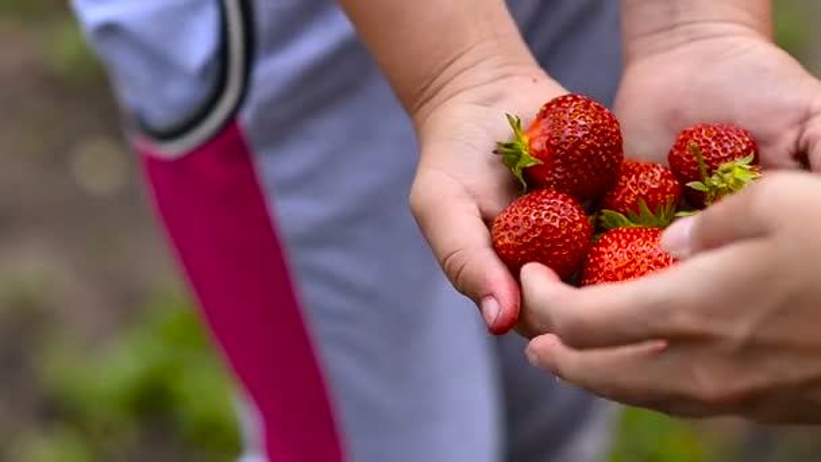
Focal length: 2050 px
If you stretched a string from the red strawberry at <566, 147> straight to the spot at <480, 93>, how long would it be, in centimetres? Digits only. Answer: 3.2
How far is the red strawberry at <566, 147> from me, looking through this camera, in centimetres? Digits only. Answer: 61.8
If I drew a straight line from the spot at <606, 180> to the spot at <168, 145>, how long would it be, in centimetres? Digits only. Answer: 15.8
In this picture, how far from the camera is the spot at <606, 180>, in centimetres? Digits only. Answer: 63.0
